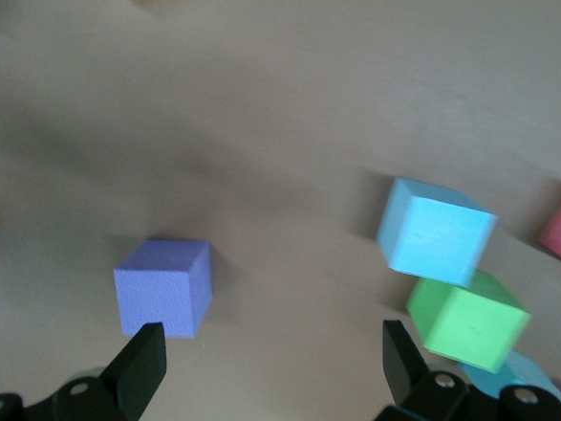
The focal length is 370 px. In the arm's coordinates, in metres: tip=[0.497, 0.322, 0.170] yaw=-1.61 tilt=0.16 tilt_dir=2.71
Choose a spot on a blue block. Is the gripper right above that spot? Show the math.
Blue block: at (437, 230)
Where the gripper would land: (296, 209)
Gap right in the image ≈ 0.107 m
Gap up in the image ≈ 0.002 m
Image right, in the arm's axes = (cos(yaw), sin(yaw)) = (cos(-1.61), sin(-1.61)) = (-0.039, -0.999)
Image up, in the arm's axes = (-sin(yaw), cos(yaw)) = (0.999, -0.039)
Move = gap right × image right + gap up × image up = 0.107 × (-0.039, -0.999) + 0.002 × (0.999, -0.039) = (-0.002, -0.107) m
Goal = tip + move = (0.497, 0.322) + (-0.002, -0.107) = (0.495, 0.215) m
Distance to move = √((-0.002)² + (-0.107)²) = 0.107 m
Lined up (within 0.02 m)? 0.107 ≥ 0.02, so no
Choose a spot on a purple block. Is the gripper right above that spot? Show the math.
Purple block: at (163, 286)
Where the gripper would land: (296, 209)
Gap right in the image ≈ -0.102 m
Gap up in the image ≈ -0.045 m
Image right, in the arm's axes = (cos(yaw), sin(yaw)) = (cos(-1.61), sin(-1.61)) = (-0.039, -0.999)
Image up, in the arm's axes = (-sin(yaw), cos(yaw)) = (0.999, -0.039)
Move = gap right × image right + gap up × image up = -0.102 × (-0.039, -0.999) + (-0.045) × (0.999, -0.039) = (-0.041, 0.104) m
Goal = tip + move = (0.497, 0.322) + (-0.041, 0.104) = (0.456, 0.426) m
Distance to move = √((-0.041)² + 0.104²) = 0.112 m
Lined up (within 0.02 m)? 0.112 ≥ 0.02, so no
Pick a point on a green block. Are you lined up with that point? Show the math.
Green block: at (467, 321)
Where the gripper would land: (296, 209)
Gap right in the image ≈ 0.140 m
Gap up in the image ≈ -0.078 m
Image right, in the arm's axes = (cos(yaw), sin(yaw)) = (cos(-1.61), sin(-1.61)) = (-0.039, -0.999)
Image up, in the arm's axes = (-sin(yaw), cos(yaw)) = (0.999, -0.039)
Move = gap right × image right + gap up × image up = 0.140 × (-0.039, -0.999) + (-0.078) × (0.999, -0.039) = (-0.083, -0.137) m
Goal = tip + move = (0.497, 0.322) + (-0.083, -0.137) = (0.414, 0.185) m
Distance to move = √((-0.083)² + (-0.137)²) = 0.160 m
Lined up (within 0.02 m)? 0.160 ≥ 0.02, so no
